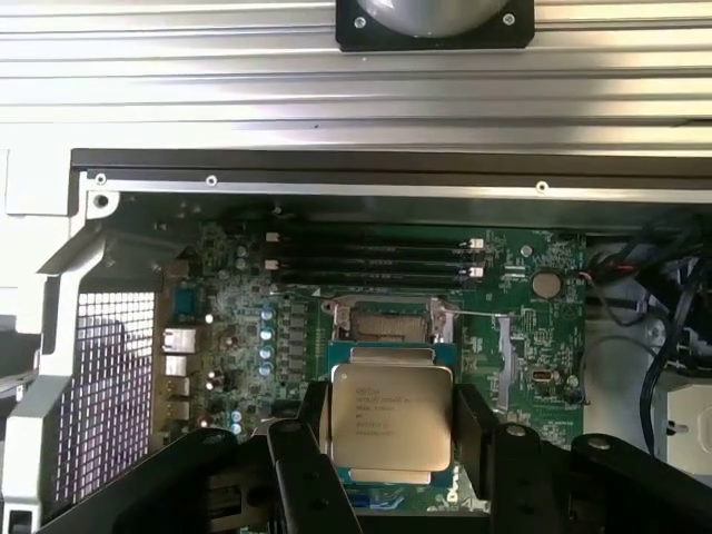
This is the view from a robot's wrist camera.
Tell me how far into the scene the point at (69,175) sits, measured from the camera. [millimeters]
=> 193 mm
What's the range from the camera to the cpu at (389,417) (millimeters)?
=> 136 mm
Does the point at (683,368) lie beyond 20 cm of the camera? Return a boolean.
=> true
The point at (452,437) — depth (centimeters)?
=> 13.5 cm
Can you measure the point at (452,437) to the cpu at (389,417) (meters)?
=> 0.020 m
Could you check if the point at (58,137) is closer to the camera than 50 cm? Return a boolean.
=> true
